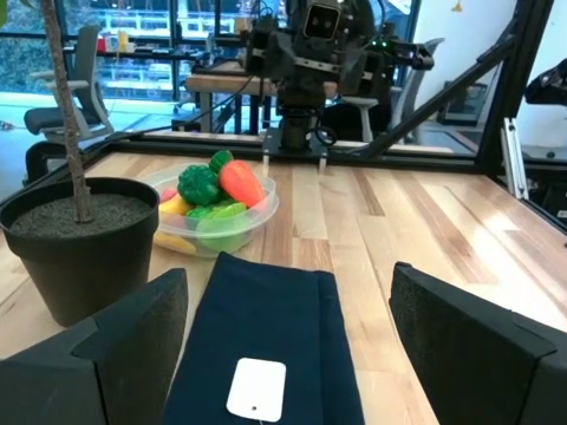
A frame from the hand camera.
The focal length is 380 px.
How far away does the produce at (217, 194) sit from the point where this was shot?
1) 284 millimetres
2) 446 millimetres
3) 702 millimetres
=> 2)
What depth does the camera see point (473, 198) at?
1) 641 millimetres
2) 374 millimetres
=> 1)
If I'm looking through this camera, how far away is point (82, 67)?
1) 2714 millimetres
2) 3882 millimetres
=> 1)
